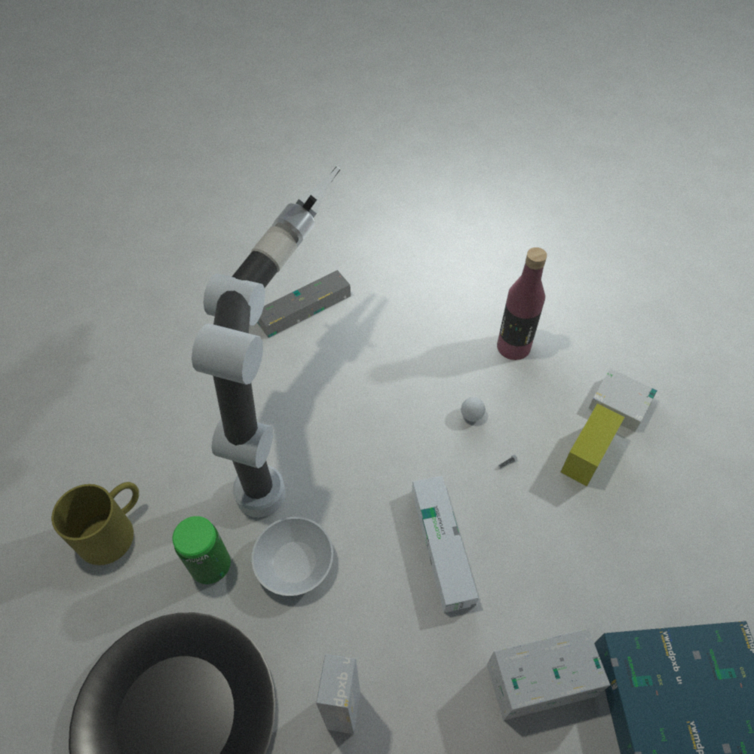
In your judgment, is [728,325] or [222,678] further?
[728,325]

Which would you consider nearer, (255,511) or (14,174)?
(255,511)

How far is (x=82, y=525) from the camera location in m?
1.06

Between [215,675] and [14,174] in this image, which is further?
[14,174]

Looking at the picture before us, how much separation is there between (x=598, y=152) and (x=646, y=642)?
1.06 metres

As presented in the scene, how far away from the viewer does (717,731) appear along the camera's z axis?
2.813ft

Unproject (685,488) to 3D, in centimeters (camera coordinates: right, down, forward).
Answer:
(47.8, 17.3, 110.0)

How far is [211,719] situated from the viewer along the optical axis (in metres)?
0.92

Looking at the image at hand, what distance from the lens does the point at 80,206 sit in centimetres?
146.9

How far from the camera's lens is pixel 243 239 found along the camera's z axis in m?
1.41

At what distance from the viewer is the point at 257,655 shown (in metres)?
0.95

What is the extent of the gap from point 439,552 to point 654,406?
459mm

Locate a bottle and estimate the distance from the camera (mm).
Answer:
[523, 308], 1127 mm

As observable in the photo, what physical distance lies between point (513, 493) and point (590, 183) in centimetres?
75.0

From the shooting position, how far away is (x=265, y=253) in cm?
96.6

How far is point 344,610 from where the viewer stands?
3.277 feet

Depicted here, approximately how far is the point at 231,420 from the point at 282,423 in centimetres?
28.5

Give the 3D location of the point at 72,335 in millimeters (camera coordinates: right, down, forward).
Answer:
(-548, -74, 1278)
